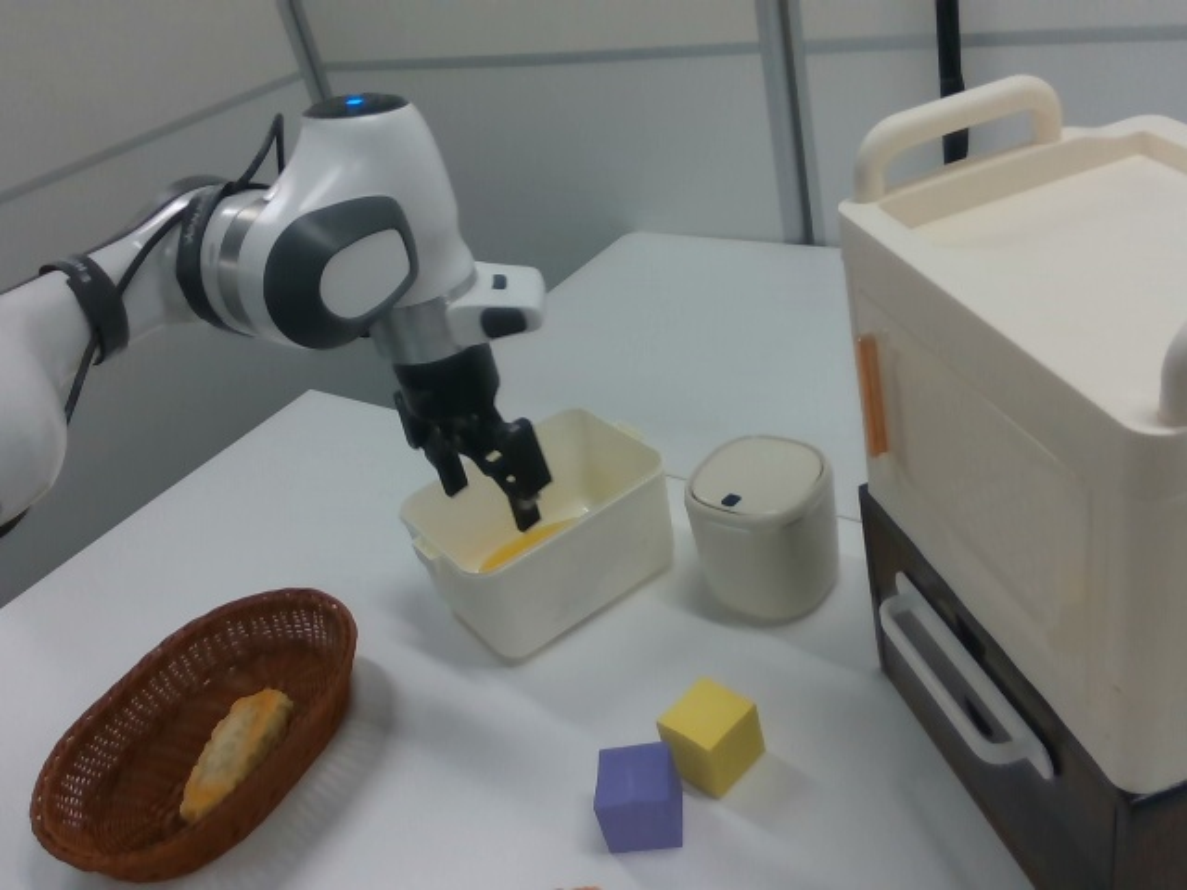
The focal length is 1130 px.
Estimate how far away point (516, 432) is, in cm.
83.7
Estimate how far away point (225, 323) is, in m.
0.742
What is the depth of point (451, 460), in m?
0.949
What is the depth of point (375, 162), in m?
0.718
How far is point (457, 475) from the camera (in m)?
0.958
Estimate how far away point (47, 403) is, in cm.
57.5
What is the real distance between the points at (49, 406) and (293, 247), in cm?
17.3
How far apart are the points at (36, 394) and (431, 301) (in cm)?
28.0
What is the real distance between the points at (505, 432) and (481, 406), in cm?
3.0
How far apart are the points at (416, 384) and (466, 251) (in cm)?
10.5
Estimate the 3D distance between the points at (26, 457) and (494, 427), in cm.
35.5
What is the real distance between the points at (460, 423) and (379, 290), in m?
0.174
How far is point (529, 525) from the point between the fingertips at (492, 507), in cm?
5.6
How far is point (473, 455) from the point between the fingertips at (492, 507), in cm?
8.2
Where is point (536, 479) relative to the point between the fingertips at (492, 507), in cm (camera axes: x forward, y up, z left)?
-7.5, 2.5, -4.1
